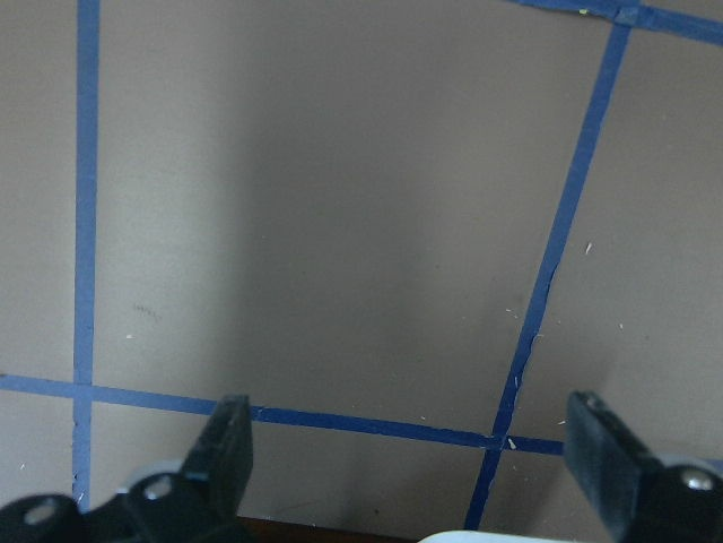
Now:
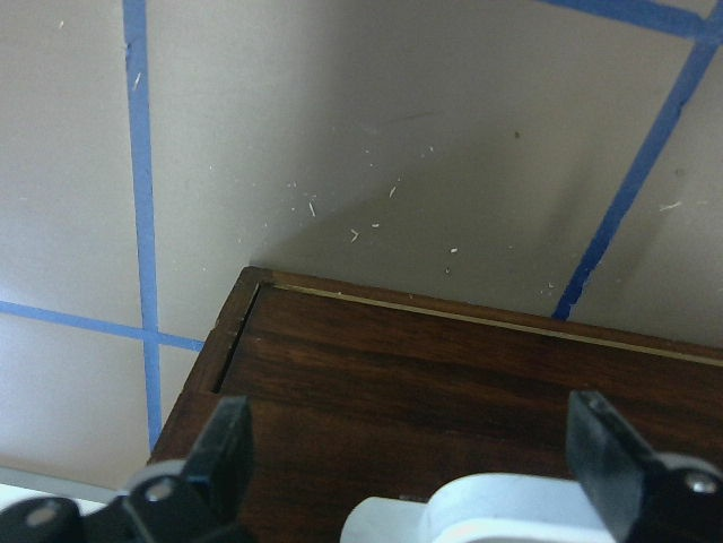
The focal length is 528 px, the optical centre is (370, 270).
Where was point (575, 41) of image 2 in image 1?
[405, 454]
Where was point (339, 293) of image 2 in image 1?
out of view
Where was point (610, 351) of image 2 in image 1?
out of view
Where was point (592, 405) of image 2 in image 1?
on the gripper
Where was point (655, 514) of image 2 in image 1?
on the gripper
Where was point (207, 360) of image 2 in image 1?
out of view
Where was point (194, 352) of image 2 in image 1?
out of view
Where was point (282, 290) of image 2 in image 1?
out of view
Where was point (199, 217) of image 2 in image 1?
out of view
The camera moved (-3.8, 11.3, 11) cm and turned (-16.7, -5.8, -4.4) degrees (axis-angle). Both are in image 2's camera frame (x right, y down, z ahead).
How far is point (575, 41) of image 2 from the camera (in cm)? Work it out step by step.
Same point in image 1: (405, 454)
Lens distortion: small
With the camera's turn undone = (405, 454) rotated by (16.7, 5.8, 4.4) degrees = (448, 298)
Parallax in y = 298 - 41 = 257 px
Pixels from centre = 298 - 270 = 28 px
Depth = (focal length * move down - pixels from centre * move ahead) / parallax = (528 * 11.3 - 28 * 11) / 257 = (5966.4 - 308) / 257 = 5658.4 / 257 = 22.0 cm
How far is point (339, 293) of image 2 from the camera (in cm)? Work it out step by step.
Same point in image 1: out of view, so can't triangulate
Depth by eye: about 28.9 cm
